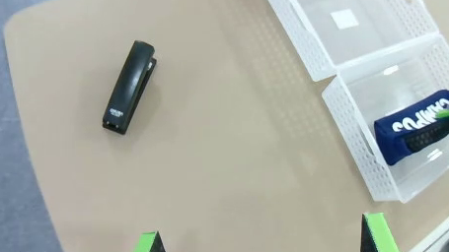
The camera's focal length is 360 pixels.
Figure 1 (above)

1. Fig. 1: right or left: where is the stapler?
left
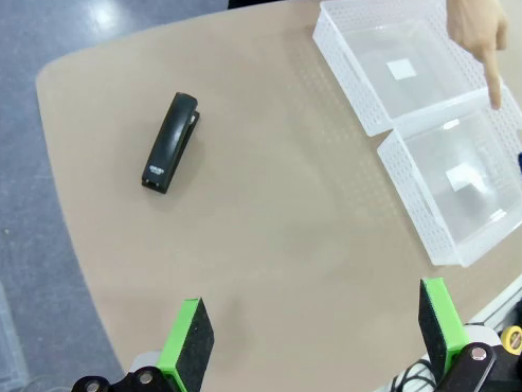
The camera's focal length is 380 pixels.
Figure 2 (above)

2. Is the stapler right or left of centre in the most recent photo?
left
